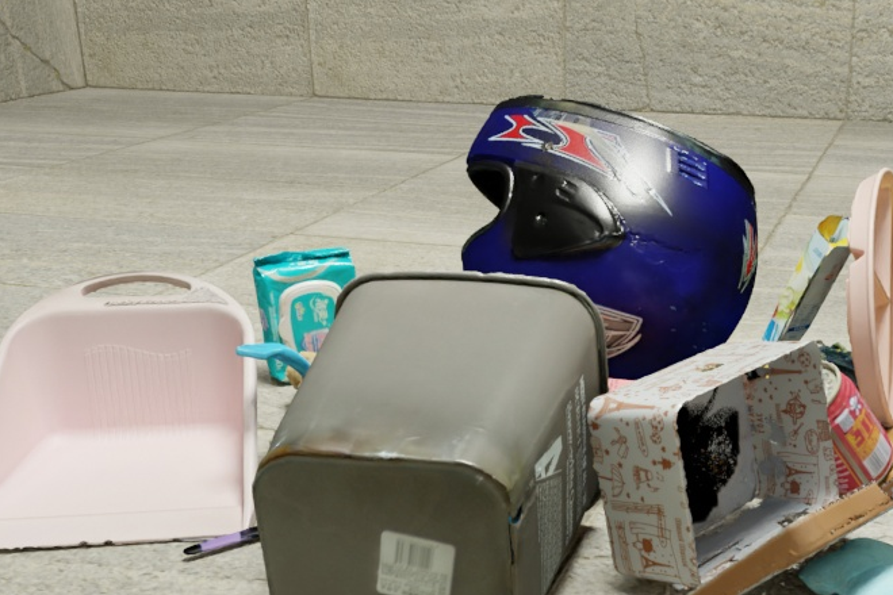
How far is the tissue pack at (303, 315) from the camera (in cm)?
120.2
